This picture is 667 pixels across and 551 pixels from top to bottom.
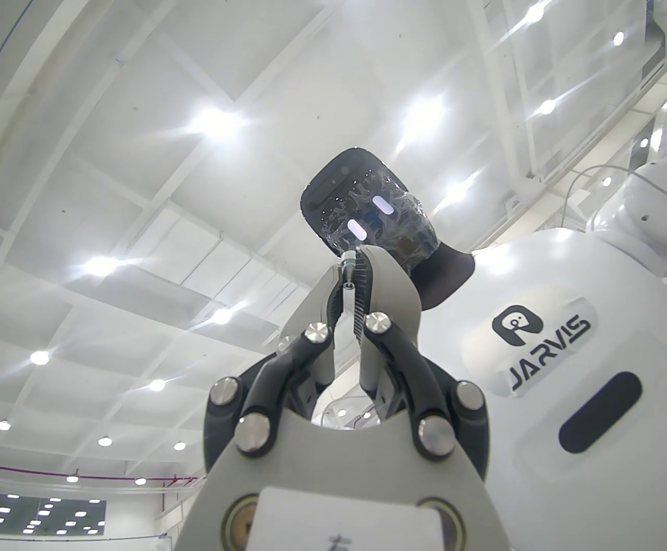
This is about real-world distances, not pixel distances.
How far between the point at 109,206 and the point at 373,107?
13.302ft

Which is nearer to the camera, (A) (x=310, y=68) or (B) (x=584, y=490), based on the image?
(B) (x=584, y=490)

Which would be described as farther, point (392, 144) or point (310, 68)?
point (392, 144)

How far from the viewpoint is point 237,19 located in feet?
8.56

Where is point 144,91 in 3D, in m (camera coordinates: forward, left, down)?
(2.842, 2.454, -2.091)

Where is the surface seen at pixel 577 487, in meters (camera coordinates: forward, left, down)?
(0.154, -0.159, 0.156)

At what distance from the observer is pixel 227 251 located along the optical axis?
4027mm

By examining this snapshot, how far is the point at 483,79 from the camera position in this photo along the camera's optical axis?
336.2 cm

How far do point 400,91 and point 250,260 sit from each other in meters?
3.34

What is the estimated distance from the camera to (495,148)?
4.09m

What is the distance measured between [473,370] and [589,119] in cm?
585.0

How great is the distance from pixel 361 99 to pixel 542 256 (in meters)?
3.76

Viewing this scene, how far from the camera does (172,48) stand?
2641 millimetres

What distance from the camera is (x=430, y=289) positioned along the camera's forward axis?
315 mm

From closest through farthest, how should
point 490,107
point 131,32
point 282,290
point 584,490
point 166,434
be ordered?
point 584,490, point 131,32, point 490,107, point 282,290, point 166,434

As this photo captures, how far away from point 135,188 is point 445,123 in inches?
184.36

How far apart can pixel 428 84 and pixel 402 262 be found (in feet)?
12.98

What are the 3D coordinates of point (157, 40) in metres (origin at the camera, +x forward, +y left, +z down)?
(2.574, 2.123, -2.503)

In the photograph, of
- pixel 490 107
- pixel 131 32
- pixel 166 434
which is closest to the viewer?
pixel 131 32

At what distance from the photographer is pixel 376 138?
3668mm

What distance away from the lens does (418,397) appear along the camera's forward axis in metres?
0.07

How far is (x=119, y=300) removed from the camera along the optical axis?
3.91 metres
